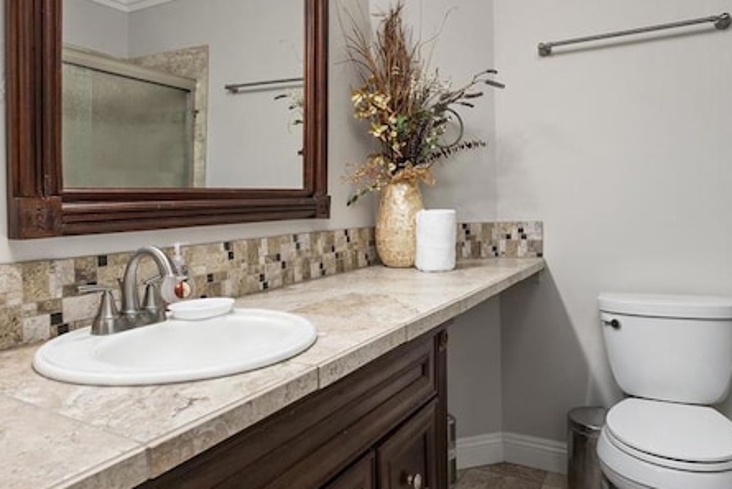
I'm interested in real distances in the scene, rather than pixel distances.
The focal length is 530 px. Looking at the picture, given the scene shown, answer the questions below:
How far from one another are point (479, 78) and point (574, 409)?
1374 mm

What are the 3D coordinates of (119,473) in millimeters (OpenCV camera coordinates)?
(-235, 215, 514)

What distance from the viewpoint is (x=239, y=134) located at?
143 centimetres

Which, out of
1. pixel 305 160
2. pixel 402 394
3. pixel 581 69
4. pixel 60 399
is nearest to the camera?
pixel 60 399

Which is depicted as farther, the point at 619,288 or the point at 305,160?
the point at 619,288

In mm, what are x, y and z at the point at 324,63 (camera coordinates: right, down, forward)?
(-138, -607, 1714)

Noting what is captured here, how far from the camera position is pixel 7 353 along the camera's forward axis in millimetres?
911

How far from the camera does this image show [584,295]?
210 cm

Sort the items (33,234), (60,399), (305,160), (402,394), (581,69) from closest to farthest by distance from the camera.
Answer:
1. (60,399)
2. (33,234)
3. (402,394)
4. (305,160)
5. (581,69)

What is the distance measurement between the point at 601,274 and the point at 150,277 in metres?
1.65

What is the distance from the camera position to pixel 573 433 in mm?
1974

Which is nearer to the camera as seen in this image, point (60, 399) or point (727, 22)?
point (60, 399)

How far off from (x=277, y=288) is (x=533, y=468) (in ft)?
4.70

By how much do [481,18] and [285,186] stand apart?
3.98 feet

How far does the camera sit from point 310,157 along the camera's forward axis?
170cm

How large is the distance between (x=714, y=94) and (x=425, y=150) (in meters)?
1.04

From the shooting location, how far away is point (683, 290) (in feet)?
6.34

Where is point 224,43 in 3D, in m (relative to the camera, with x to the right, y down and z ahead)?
(-0.38, -0.54, 1.37)

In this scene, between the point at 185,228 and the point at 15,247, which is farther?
the point at 185,228

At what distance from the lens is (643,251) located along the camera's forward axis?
199 centimetres

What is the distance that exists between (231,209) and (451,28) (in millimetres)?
1308

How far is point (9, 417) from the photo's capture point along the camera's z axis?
2.05 ft

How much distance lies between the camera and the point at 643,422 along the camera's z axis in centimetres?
160
